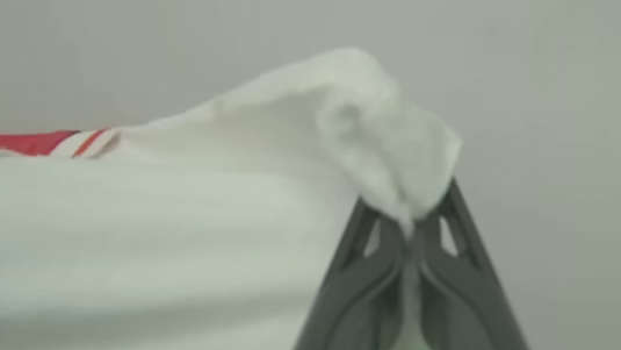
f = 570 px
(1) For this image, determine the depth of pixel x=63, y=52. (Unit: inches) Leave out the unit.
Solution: 14.7
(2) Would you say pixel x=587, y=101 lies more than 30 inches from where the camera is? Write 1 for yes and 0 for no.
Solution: 0
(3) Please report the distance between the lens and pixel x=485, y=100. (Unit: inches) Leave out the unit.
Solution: 12.8
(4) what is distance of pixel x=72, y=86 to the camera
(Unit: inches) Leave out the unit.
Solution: 14.5
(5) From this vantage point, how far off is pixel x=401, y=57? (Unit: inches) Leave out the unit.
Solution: 12.9
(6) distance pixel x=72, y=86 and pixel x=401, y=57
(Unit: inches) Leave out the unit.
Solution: 7.9
